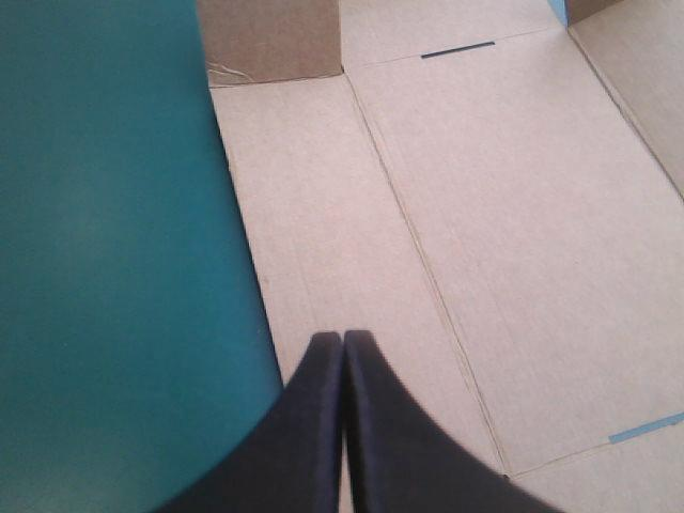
Q1. The teal-green cover at pixel (139, 369) within 11 centimetres of the fingers' ends? Return a boolean.
A1. False

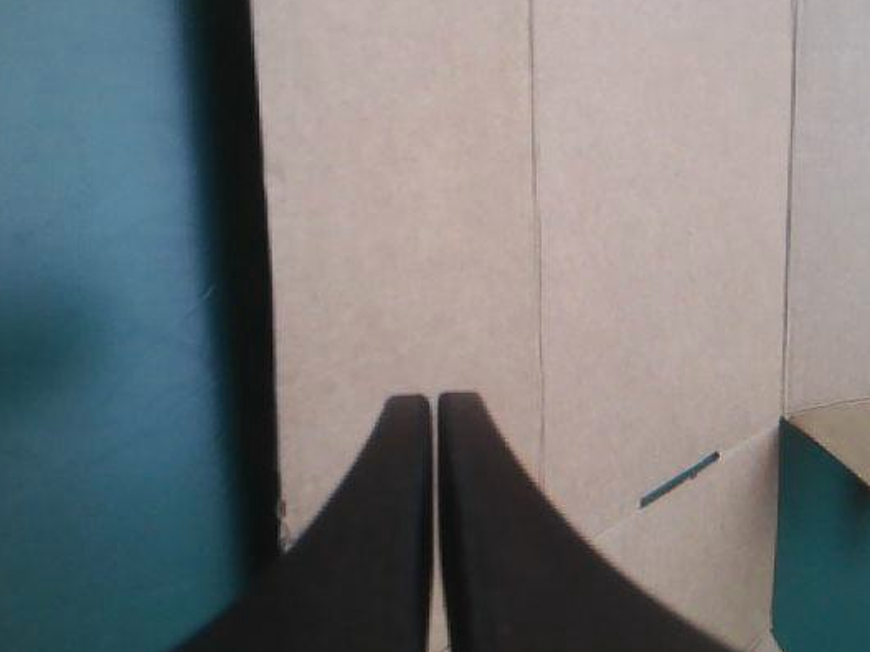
Q2. The teal-green cover at pixel (869, 593) within 18 centimetres of the fingers' ends? Return a boolean.
A2. False

